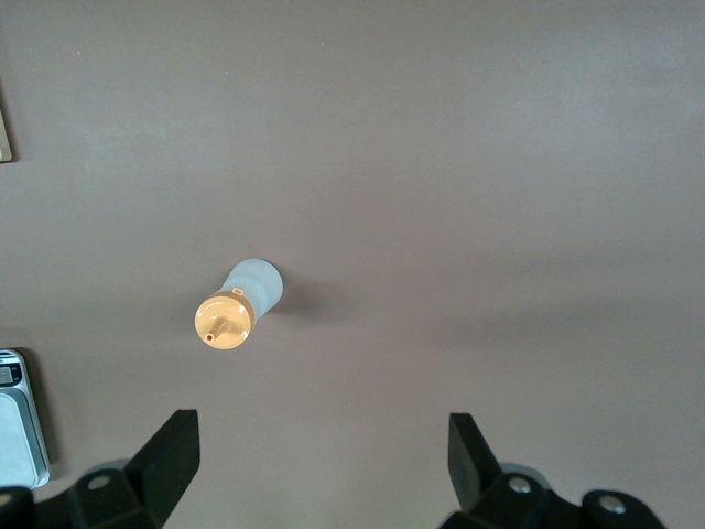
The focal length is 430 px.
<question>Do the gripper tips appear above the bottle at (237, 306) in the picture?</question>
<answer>No.</answer>
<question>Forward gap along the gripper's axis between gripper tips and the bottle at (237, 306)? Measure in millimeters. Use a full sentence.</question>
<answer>The remaining forward travel before the fingers are even with the bottle at (237, 306) is 236 millimetres.</answer>
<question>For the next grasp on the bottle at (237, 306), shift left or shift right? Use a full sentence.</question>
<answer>To bring the tool in line with the bottle at (237, 306), nudge it left.</answer>
